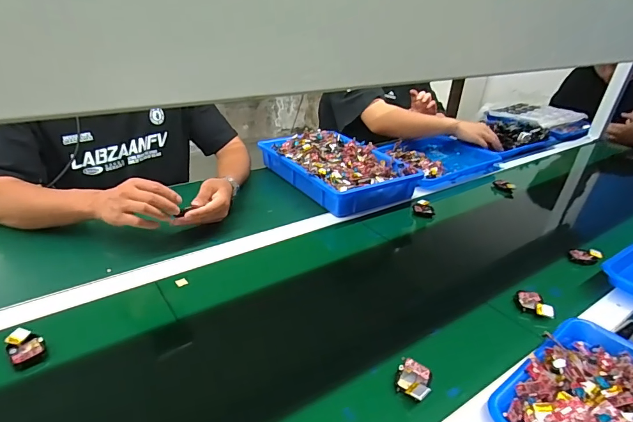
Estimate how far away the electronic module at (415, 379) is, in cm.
46.0
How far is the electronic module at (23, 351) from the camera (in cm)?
48.0
